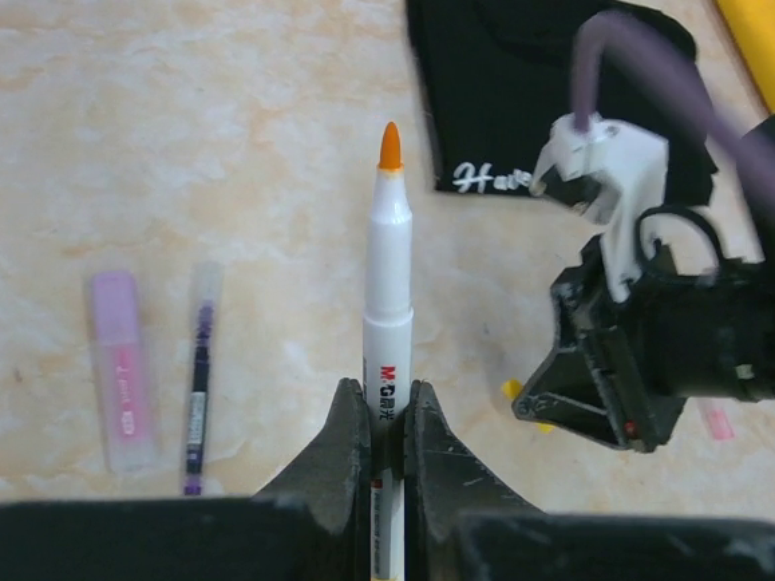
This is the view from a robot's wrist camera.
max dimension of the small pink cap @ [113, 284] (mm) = 43
